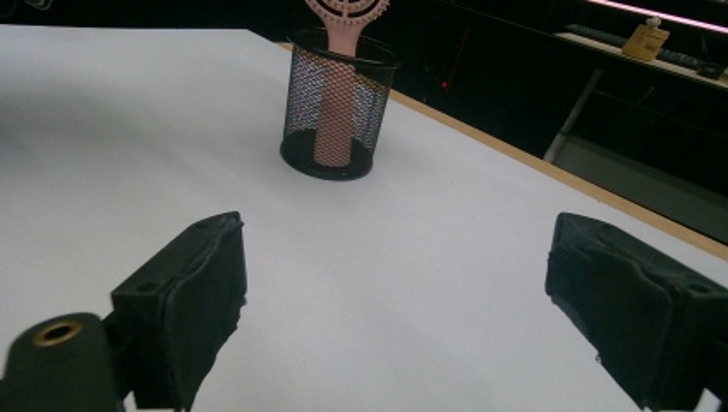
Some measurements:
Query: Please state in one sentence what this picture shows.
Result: The picture shows a black mesh cup holding a pink object with a long handle on a white tabletop, viewed between two dark gripper fingers.
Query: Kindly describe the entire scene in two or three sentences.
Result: Two dark gripper fingers extend into view from the left and right above a white table surface. Beyond them stands a black mesh container with a pink, long-handled object upright inside it, near a tan table edge. The background is mostly dark, with a shelf and a small yellowish-brown item visible at the upper right.
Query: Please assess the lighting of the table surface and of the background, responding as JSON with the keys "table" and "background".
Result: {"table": "well lit", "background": "dark"}
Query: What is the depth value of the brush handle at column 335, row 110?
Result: 27.5cm
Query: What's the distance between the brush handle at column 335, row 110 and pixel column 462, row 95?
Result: 167.2cm
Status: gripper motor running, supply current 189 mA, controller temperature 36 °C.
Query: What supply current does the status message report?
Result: The reported supply current is 189 mA.
